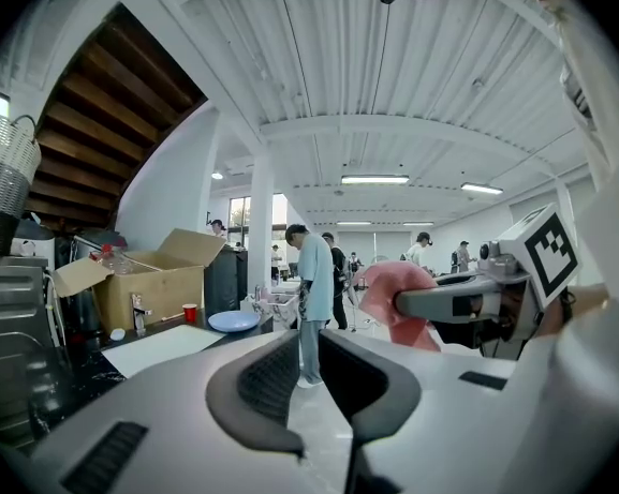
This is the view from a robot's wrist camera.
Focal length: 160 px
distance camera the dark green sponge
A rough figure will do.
I'd need a view that shows the dark green sponge, and this one doesn't.
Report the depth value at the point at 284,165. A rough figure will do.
Estimated at 2.8 meters.
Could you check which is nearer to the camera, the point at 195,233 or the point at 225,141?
The point at 195,233 is the nearer one.
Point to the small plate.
232,320
